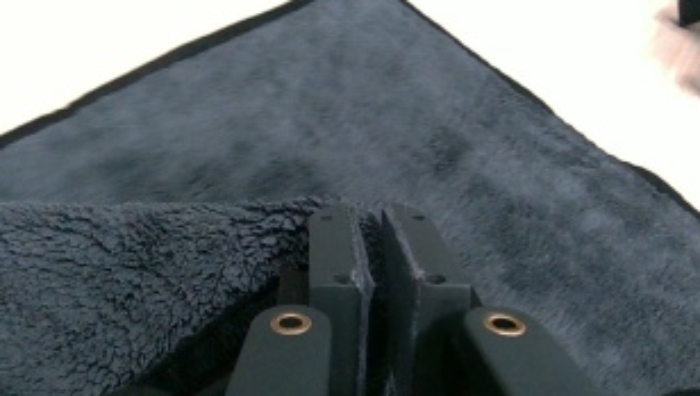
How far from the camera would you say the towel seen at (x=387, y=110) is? 229mm
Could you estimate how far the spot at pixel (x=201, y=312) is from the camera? 108mm
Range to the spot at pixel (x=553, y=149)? 245mm
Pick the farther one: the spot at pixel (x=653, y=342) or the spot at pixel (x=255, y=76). the spot at pixel (x=255, y=76)
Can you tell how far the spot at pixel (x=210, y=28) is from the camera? 246mm
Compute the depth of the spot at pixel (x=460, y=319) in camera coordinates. 73mm
